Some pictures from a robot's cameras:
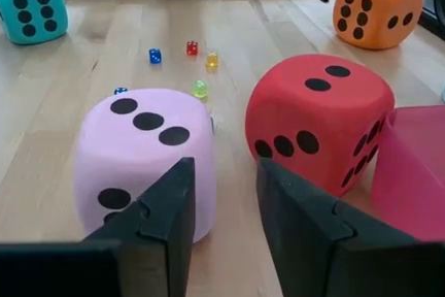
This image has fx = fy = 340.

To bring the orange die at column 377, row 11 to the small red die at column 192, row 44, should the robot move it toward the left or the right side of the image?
Left.

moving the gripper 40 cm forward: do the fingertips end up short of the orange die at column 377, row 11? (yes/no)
No.

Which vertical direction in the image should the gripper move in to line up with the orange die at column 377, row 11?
Up.

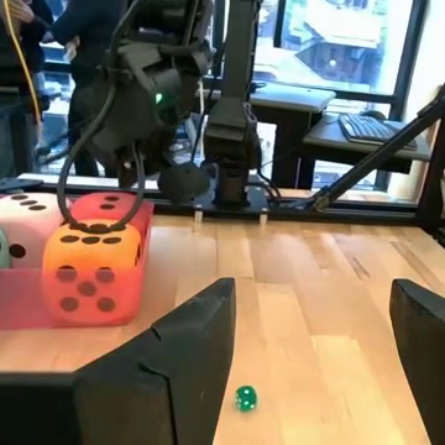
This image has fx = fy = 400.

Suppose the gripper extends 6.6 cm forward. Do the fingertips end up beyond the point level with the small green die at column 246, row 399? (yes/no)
No.

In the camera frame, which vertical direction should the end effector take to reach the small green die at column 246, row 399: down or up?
Down.

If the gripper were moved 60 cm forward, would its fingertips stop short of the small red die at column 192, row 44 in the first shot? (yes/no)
No.

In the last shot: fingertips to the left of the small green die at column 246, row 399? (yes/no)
No.

